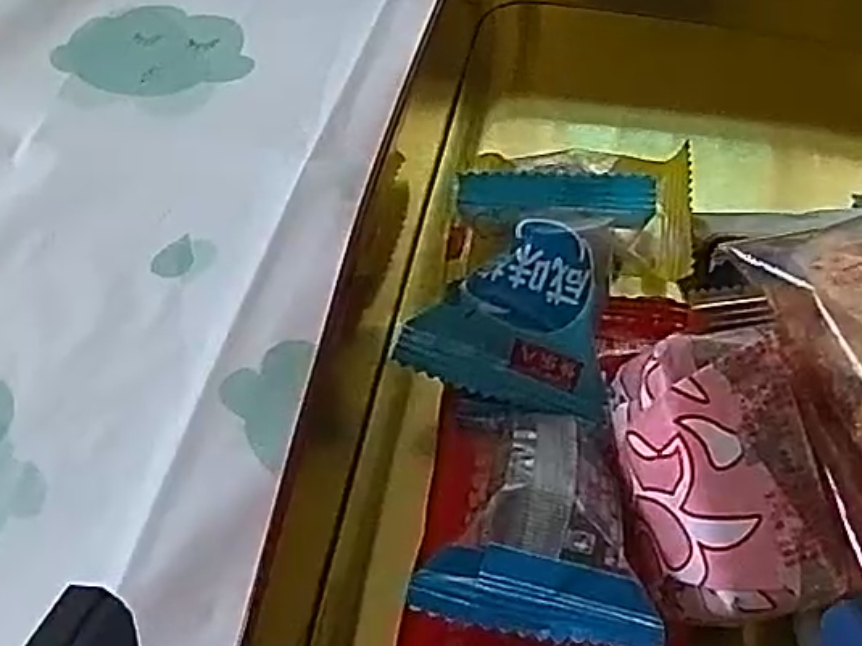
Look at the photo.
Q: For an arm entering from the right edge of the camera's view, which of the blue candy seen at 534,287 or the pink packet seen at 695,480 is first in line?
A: the pink packet
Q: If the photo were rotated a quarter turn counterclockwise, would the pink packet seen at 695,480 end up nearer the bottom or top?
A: top
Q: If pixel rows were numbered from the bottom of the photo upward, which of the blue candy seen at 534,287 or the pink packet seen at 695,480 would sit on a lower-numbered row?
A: the pink packet
